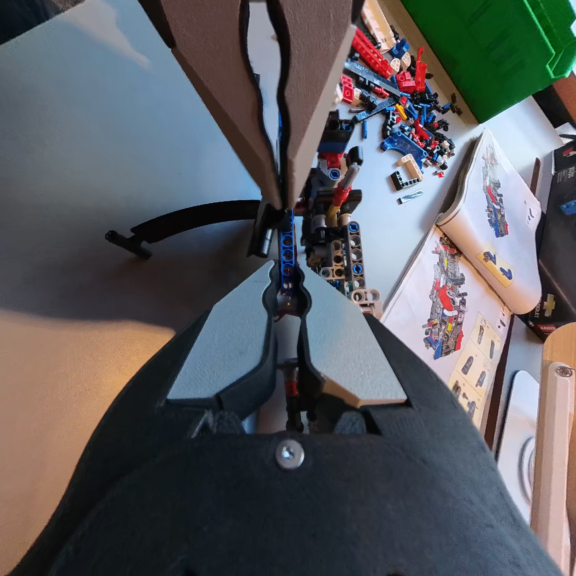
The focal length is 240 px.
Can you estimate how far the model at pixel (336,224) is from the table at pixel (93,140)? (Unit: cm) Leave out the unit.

19.1

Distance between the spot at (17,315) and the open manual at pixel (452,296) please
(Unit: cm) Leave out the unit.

41.0

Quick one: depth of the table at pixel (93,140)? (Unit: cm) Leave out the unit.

18.0

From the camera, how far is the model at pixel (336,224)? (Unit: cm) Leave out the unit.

14.4

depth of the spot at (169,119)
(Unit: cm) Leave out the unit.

20.5

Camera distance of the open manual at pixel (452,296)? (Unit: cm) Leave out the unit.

31.1

